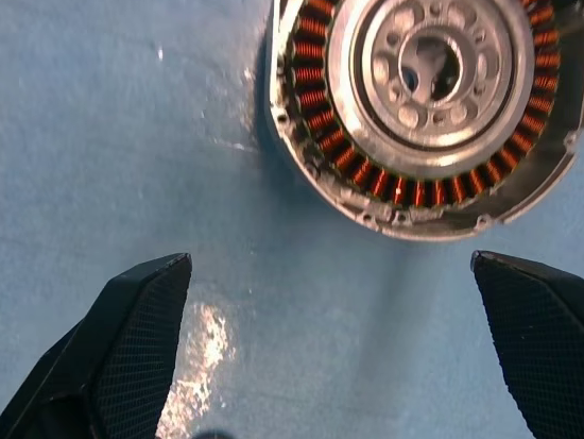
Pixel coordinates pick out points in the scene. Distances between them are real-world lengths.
point x=330, y=382 → point x=326, y=323 length - 2.4 cm
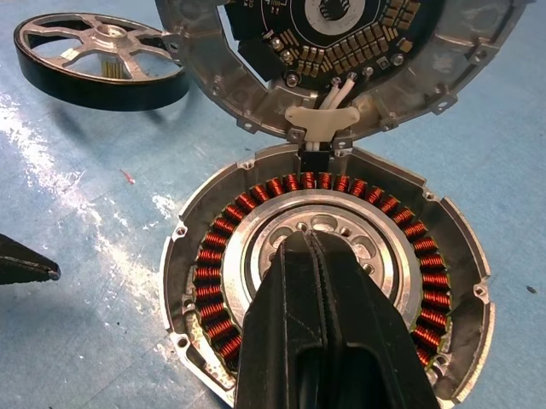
the round silver-grey lid at x=341, y=60 → point x=93, y=391 length - 13.4 cm
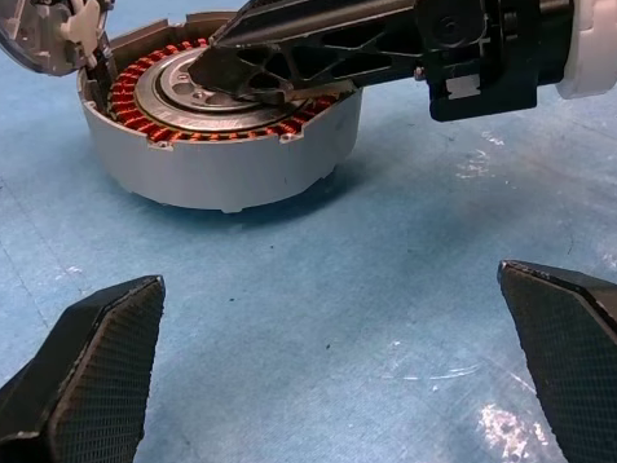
point x=615, y=43 → the open motor housing at x=219, y=155 length - 9.9 cm
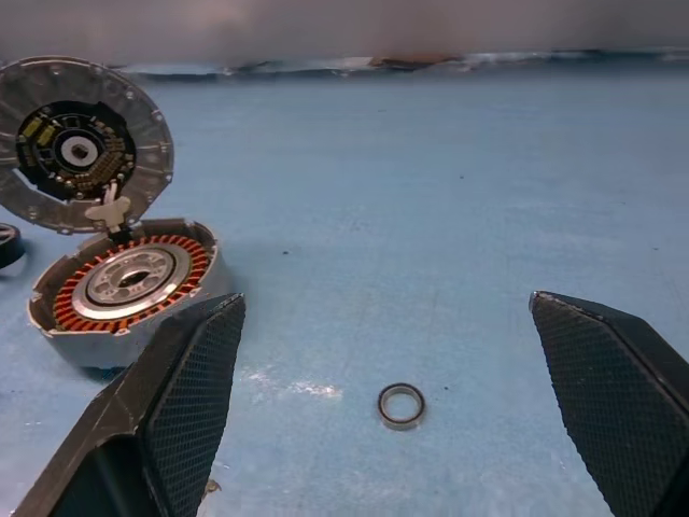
point x=100, y=271 → point x=381, y=173 length - 21.1 cm
